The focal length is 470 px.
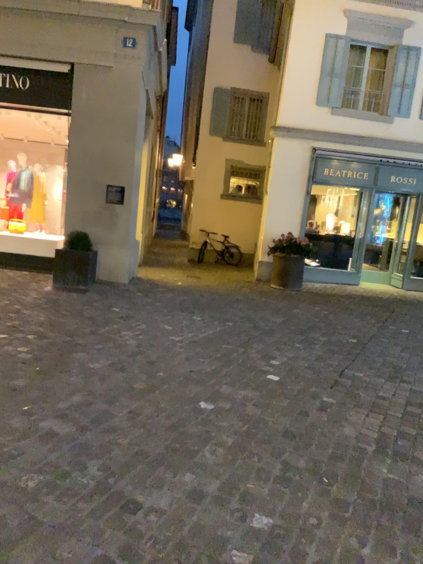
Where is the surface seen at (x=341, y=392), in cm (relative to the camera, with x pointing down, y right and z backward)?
(88, 99, -357)

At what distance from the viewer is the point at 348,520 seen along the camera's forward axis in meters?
2.07

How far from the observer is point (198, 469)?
2.34m

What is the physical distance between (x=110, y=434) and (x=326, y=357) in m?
2.50

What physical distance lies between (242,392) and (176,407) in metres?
0.58

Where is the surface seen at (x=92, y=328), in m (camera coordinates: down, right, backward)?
(0.50, -1.14, -4.52)

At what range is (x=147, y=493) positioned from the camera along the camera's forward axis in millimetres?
2109

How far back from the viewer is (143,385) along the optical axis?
3307 mm

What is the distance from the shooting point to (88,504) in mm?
2002

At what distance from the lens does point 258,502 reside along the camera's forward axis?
6.98ft

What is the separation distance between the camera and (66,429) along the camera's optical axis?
2594 mm

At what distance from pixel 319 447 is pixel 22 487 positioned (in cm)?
158

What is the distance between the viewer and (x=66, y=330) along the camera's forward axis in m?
4.38

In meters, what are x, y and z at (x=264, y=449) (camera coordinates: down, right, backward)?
(0.96, 0.30, -2.60)

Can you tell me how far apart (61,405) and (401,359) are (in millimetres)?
3256

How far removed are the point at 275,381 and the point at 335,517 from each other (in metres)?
1.62

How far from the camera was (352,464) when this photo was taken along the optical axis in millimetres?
2523
